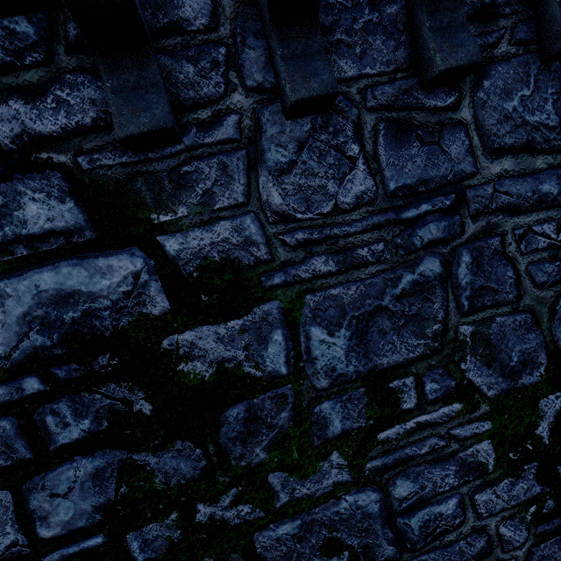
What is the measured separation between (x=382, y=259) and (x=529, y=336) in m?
1.49

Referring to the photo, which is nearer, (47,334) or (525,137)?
(47,334)

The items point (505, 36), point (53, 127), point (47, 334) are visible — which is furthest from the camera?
point (505, 36)

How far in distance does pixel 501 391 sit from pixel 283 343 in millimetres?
1940

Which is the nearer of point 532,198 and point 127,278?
point 127,278

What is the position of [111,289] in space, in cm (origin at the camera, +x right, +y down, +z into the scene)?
(-109, 6, 181)

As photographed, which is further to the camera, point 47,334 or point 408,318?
point 408,318

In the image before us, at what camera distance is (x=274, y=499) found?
2.15m

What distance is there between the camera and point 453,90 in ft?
6.61

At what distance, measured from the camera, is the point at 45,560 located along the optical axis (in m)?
1.94

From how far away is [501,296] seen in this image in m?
2.27

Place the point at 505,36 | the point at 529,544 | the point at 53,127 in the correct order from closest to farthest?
the point at 53,127 < the point at 505,36 < the point at 529,544

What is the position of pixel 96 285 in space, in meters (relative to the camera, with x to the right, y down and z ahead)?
(-1.17, 0.03, 1.79)

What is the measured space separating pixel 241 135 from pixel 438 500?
3300 mm

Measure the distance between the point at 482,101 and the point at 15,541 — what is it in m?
4.49

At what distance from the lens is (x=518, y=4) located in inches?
79.5

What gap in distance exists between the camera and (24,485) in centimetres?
186

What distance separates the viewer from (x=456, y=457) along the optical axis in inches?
93.4

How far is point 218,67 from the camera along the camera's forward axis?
1.76 meters

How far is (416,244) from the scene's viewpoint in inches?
82.8

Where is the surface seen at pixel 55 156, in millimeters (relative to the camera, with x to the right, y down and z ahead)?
(-1346, -743, 1680)

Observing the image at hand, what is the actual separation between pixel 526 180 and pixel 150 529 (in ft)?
12.6

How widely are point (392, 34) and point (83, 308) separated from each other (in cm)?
274
